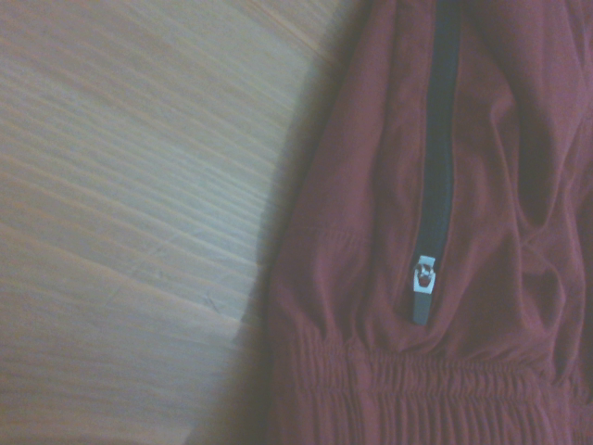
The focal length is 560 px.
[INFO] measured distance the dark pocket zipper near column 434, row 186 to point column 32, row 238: 11.6 centimetres
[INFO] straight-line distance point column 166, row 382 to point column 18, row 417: 3.6 centimetres
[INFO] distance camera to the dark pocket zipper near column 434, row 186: 17.8 centimetres
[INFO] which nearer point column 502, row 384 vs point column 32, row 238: point column 32, row 238
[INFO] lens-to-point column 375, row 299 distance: 17.1 centimetres
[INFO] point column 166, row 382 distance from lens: 15.0 centimetres
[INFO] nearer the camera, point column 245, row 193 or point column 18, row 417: point column 18, row 417
